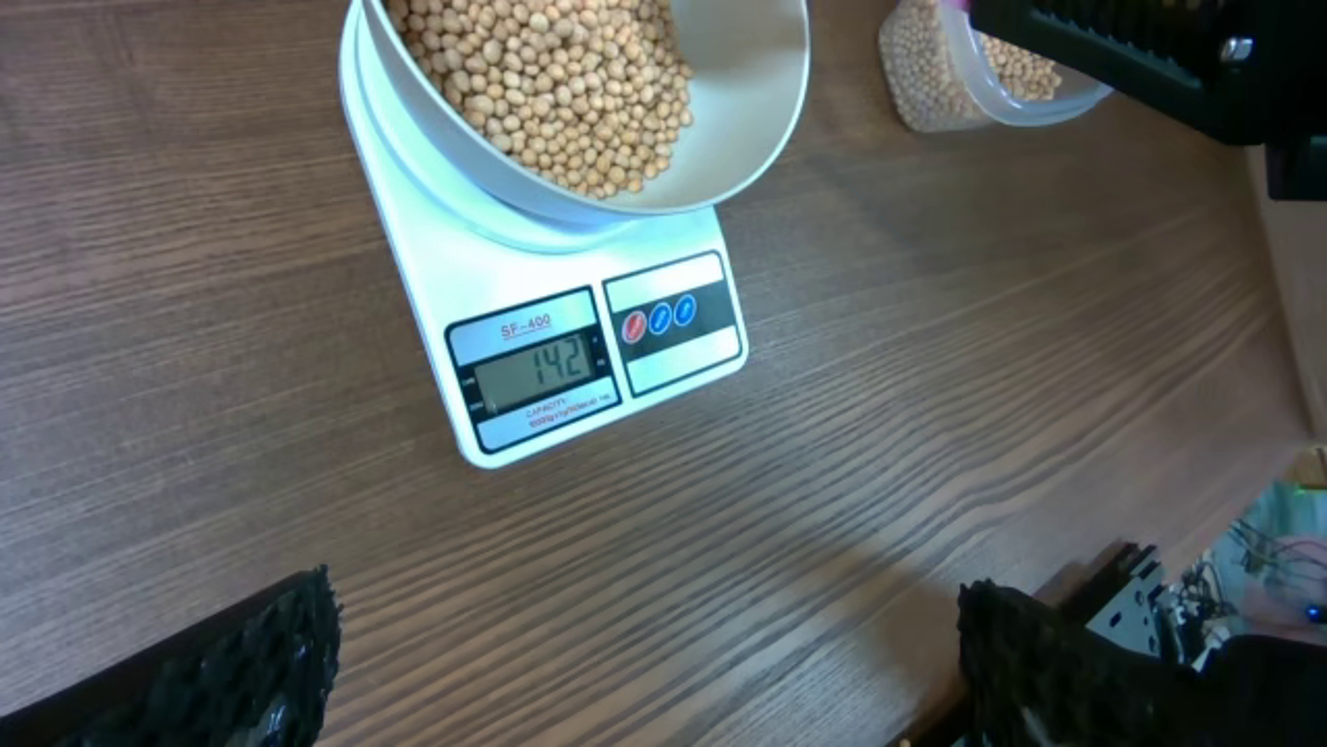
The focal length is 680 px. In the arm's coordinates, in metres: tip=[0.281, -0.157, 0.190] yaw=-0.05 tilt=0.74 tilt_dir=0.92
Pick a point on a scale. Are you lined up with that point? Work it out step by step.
Scale: pixel (577, 318)
Spot straight below the gripper: (431, 514)
Error right in the picture ≈ 0.054 m
Error up in the picture ≈ 0.084 m
Picture right, in the arm's axes = (cos(yaw), sin(yaw)) = (cos(-0.05), sin(-0.05)) = (0.999, -0.050)
Picture up, in the arm's axes = (-sin(yaw), cos(yaw)) = (0.050, 0.999)
Move = error right × picture right + error up × picture up = 0.054 × (0.999, -0.050) + 0.084 × (0.050, 0.999) = (0.058, 0.081) m
Goal = tip + move = (0.281, -0.157) + (0.058, 0.081) = (0.339, -0.076) m
Distance to move = √(0.058² + 0.081²) = 0.100 m
Lined up (within 0.02 m)? 0.100 ≥ 0.02, so no
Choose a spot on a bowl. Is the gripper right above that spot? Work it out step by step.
Bowl: pixel (743, 38)
Spot straight below the gripper: (431, 514)
Error right in the picture ≈ 0.104 m
Error up in the picture ≈ 0.200 m
Picture right, in the arm's axes = (cos(yaw), sin(yaw)) = (cos(-0.05), sin(-0.05)) = (0.999, -0.050)
Picture up, in the arm's axes = (-sin(yaw), cos(yaw)) = (0.050, 0.999)
Move = error right × picture right + error up × picture up = 0.104 × (0.999, -0.050) + 0.200 × (0.050, 0.999) = (0.114, 0.195) m
Goal = tip + move = (0.281, -0.157) + (0.114, 0.195) = (0.395, 0.038) m
Distance to move = √(0.114² + 0.195²) = 0.226 m
Lined up (within 0.02 m)? 0.226 ≥ 0.02, so no
